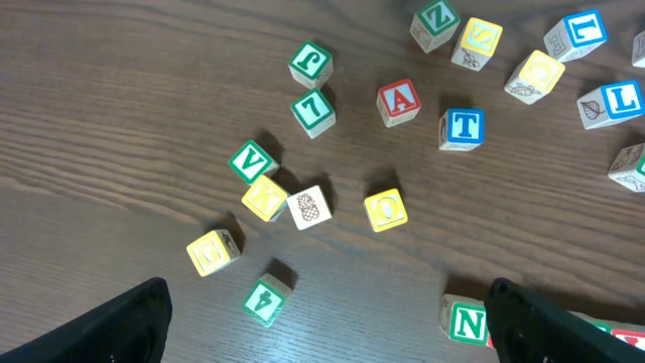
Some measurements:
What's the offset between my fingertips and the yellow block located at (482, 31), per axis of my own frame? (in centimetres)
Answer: 13.9 right, 6.5 up, 24.6 forward
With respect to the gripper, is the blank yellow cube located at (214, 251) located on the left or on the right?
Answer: left
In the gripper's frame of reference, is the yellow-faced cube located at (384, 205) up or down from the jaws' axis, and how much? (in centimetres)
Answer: 6.7 down
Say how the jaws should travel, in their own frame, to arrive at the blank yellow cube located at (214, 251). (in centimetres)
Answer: 9.5 left, 10.5 down, 15.5 forward
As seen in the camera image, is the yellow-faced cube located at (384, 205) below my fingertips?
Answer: No.
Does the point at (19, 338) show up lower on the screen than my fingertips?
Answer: Yes.
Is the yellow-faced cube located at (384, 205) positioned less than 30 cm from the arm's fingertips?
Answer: Yes.
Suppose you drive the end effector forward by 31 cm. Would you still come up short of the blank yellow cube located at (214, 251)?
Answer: No.
